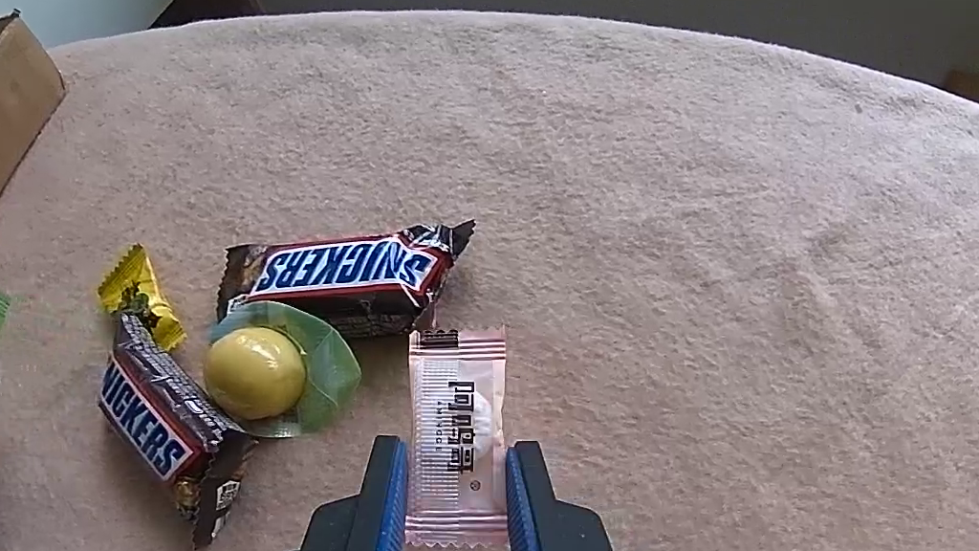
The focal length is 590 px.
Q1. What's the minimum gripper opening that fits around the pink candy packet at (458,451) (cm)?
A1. ~2.0 centimeters

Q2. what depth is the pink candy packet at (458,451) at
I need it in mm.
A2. ~125 millimeters

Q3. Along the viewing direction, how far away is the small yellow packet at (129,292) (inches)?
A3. ~7.5 inches

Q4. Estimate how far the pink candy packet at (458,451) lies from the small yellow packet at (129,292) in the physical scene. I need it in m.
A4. ~0.140 meters

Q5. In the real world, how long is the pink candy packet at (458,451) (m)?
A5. ~0.050 meters

